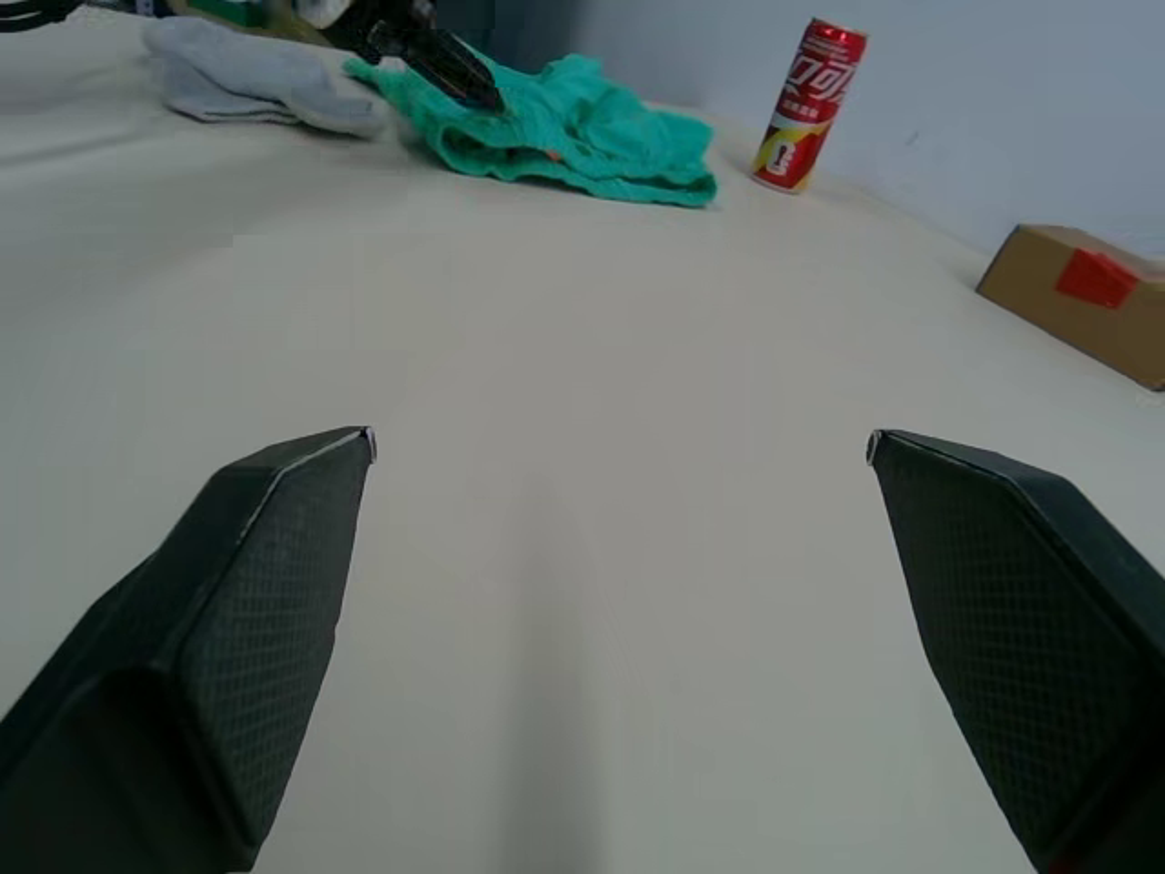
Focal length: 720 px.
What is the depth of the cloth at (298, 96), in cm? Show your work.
Physical span ≈ 15.7 cm
Opposite edges: (153, 56), (385, 121)
Apparent span = √((385 − 153)² + (121 − 56)²) = 241 px
Depth = focal length × physical span / apparent span = 720 × 15.7 / 241 = 46.9 cm
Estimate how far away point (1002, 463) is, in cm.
7.7
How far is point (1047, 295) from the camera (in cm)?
51.3
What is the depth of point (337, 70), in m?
0.600
